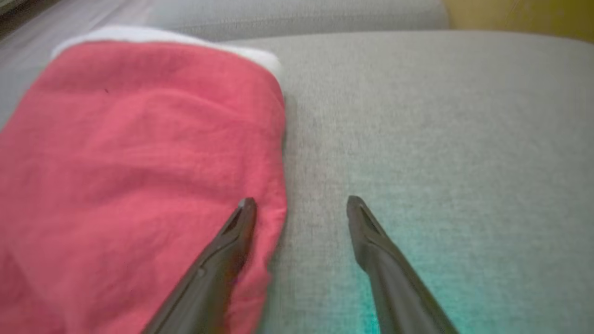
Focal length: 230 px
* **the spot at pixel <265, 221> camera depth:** 0.100 m
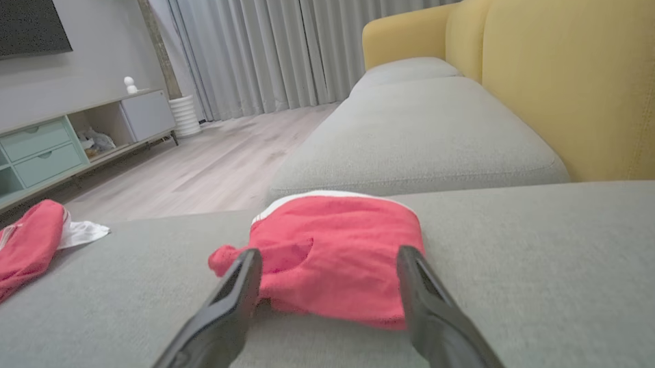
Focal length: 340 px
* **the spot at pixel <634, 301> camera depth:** 0.207 m
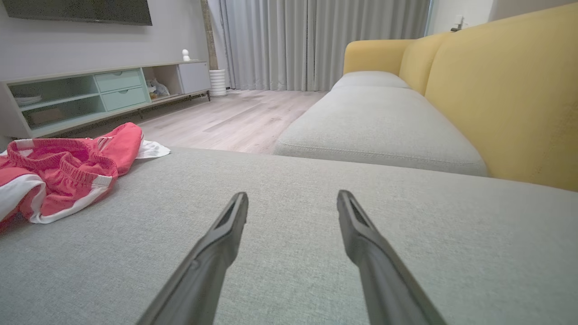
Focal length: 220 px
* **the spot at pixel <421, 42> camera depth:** 1.635 m
